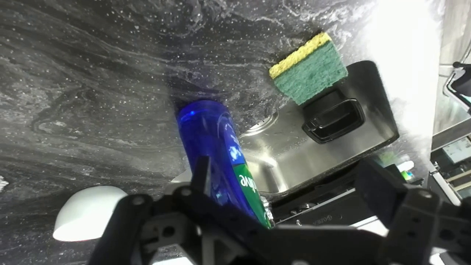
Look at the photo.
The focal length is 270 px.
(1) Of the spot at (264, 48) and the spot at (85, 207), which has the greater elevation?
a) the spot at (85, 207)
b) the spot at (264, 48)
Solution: a
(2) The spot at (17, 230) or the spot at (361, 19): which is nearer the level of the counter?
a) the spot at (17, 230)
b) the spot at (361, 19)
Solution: b
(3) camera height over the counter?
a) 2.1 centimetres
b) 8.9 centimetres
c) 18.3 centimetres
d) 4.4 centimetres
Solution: c
